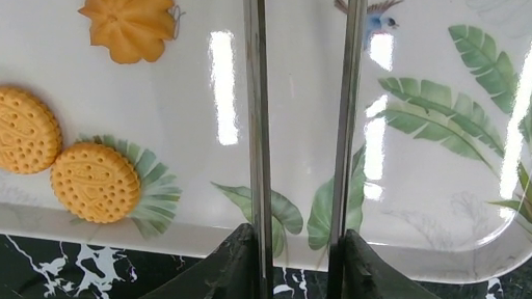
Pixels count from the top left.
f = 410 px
For a two-finger grasp, how wide is the round orange cookie at [94, 180]? Roughly is fine. Tell me briefly.
Approximately 5 centimetres.
